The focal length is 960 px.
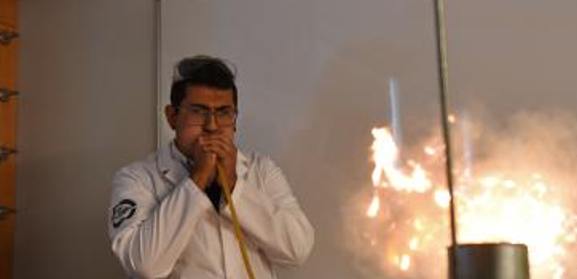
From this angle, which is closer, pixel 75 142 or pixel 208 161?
pixel 208 161

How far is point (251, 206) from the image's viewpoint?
244 centimetres

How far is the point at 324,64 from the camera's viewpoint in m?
3.02

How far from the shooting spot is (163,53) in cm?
336

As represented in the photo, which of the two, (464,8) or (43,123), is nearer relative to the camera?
(464,8)

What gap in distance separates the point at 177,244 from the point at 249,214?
193mm

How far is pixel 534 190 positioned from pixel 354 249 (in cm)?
58

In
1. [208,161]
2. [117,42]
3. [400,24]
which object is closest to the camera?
[208,161]

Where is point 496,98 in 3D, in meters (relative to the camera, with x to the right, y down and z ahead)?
(0.59, -0.12, 2.72)

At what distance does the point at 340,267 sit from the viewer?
289 centimetres

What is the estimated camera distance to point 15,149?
143 inches

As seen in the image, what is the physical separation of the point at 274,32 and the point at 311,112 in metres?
0.31

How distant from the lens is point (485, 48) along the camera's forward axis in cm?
276

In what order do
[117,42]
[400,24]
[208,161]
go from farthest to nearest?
[117,42] > [400,24] > [208,161]

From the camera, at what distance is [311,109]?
9.92 feet

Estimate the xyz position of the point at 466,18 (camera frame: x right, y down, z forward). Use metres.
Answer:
(0.52, -0.36, 2.82)

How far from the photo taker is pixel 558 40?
105 inches

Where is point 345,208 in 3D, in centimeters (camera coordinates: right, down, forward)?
(17, 21, 290)

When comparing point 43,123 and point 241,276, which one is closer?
point 241,276

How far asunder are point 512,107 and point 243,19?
991mm

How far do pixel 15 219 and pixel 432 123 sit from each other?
167 centimetres

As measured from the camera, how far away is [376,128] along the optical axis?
2.89 metres

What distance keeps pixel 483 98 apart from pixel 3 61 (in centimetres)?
188
